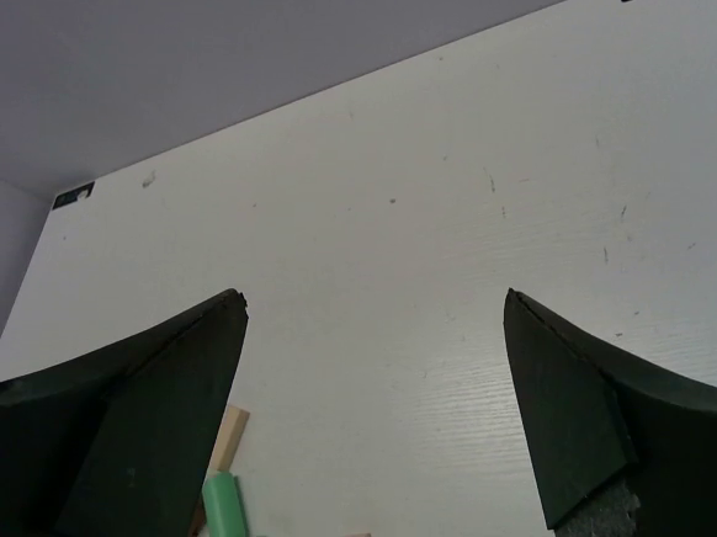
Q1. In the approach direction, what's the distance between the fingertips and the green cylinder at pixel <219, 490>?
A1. 23 millimeters forward.

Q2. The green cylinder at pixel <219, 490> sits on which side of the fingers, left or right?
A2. Confirmed: left.

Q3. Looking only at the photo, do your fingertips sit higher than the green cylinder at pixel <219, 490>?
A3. Yes.

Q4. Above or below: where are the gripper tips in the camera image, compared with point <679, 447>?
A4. In the camera image, the gripper tips are above point <679, 447>.

